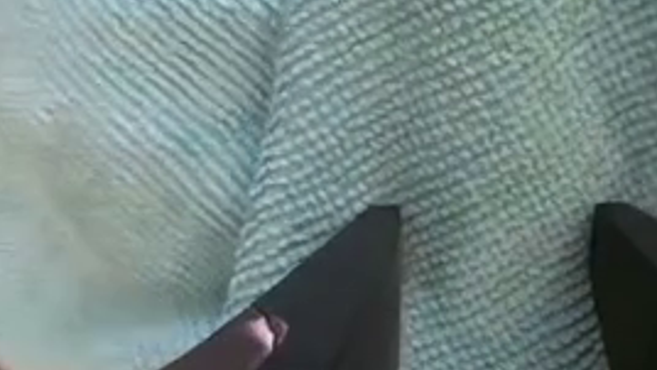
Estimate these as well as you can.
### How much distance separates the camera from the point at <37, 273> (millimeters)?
Approximately 145 mm.

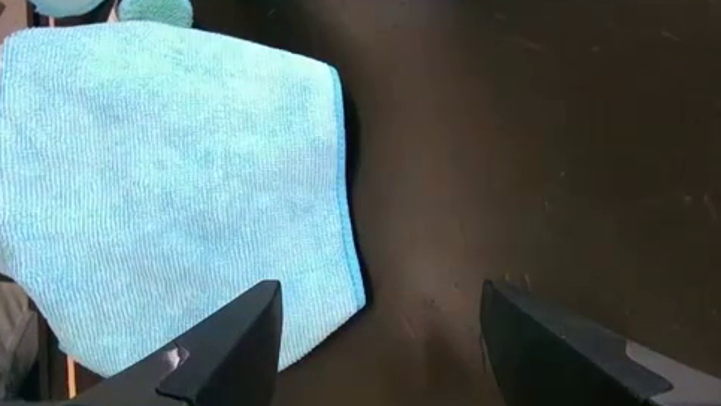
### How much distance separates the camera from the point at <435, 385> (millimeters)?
Approximately 207 mm.

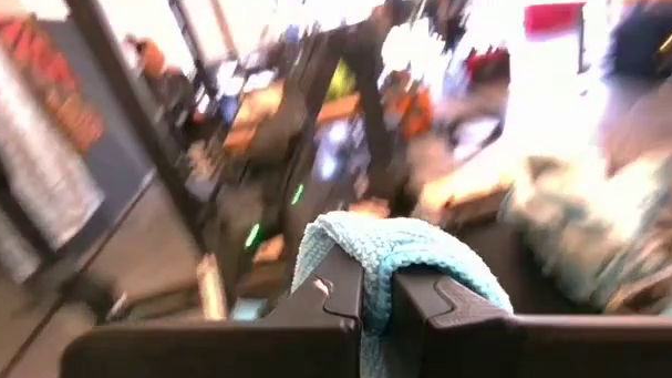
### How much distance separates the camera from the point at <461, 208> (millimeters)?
Approximately 714 mm.

